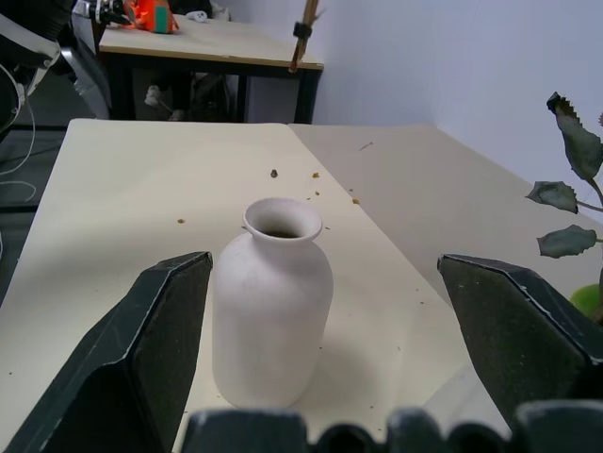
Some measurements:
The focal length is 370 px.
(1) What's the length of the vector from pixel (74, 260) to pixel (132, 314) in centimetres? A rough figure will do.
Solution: 35 centimetres
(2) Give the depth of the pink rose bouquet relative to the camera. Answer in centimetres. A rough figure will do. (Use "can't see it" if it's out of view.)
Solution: can't see it
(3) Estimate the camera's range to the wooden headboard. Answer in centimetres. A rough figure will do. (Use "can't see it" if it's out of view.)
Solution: can't see it
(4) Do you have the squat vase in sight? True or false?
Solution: true
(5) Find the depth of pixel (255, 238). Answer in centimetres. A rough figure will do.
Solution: 21 centimetres
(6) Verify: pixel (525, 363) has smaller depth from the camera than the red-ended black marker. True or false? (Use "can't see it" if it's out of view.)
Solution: can't see it
